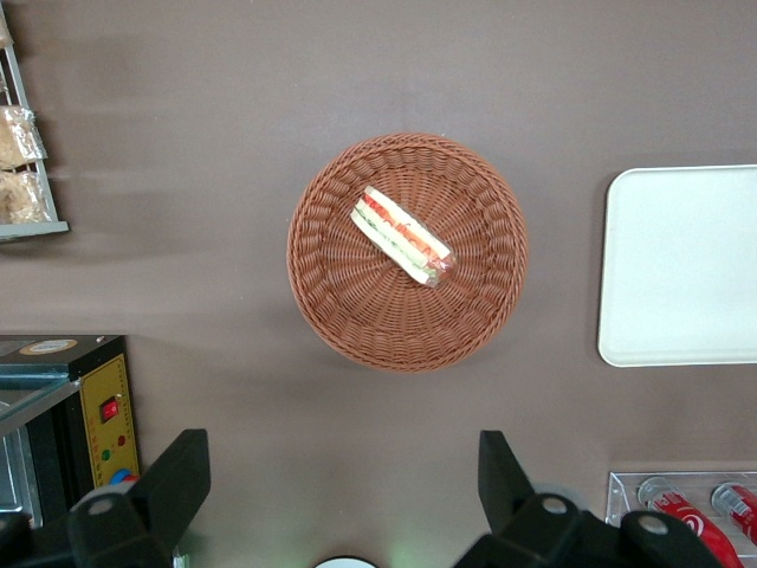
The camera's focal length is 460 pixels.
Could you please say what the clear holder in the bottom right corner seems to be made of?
Clear plastic
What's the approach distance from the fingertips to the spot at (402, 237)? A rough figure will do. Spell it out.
thirty-six centimetres
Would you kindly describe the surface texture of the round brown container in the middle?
It has a woven wicker texture running in circular rows.
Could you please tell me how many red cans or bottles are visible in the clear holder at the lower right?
Two
